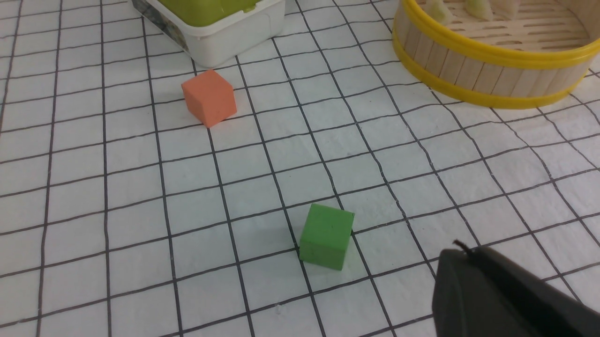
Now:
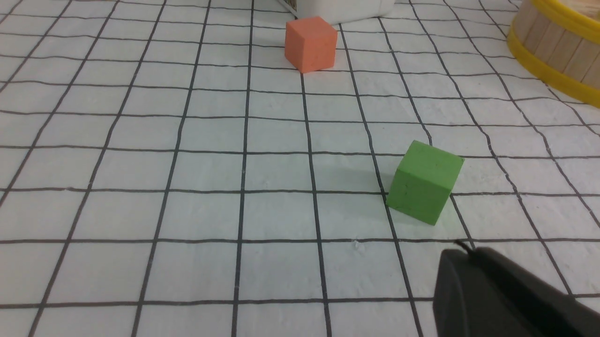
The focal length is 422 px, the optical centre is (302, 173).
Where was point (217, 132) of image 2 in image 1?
[141, 219]
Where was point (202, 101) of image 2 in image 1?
[119, 187]
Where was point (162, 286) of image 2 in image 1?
out of view
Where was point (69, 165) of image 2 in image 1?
[13, 294]
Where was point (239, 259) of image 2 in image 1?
out of view
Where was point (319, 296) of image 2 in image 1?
out of view
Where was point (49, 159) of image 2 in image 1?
out of view
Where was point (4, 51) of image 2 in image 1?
out of view
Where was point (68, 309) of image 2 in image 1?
out of view
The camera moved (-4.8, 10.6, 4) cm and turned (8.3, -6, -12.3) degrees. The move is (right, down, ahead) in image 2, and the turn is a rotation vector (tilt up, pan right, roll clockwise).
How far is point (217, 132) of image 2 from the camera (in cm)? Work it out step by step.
In image 1: (141, 219)
Lens distortion: small
With the camera's turn undone = (141, 219) rotated by (-8.3, 6, 12.3) degrees = (174, 248)
Disparity in y = 248 − 132 = 116 px
Pixels from centre = 248 − 173 = 75 px
Depth = (focal length × move down − pixels from centre × move ahead) / disparity = (422 × 10.6 − 75 × 4) / 116 = (4473.2 − 300) / 116 = 4173.2 / 116 = 36.0 cm
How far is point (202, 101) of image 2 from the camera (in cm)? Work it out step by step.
In image 1: (119, 187)
Lens distortion: small
With the camera's turn undone = (119, 187) rotated by (-8.3, 6, 12.3) degrees = (163, 213)
Disparity in y = 213 − 101 = 112 px
Pixels from centre = 213 − 173 = 40 px
Depth = (focal length × move down − pixels from centre × move ahead) / disparity = (422 × 10.6 − 40 × 4) / 112 = (4473.2 − 160) / 112 = 4313.2 / 112 = 38.5 cm
